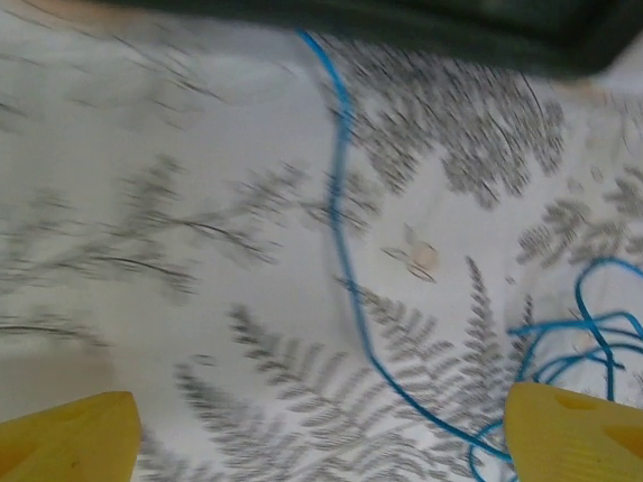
Q1. Say the depth of the point at (192,226).
A1. 105 mm

Q2. In this picture, how far from the camera is the point at (314,286)?
A2. 118 mm

Q3. Need depth of the point at (287,405) from the camera.
A3. 118 mm

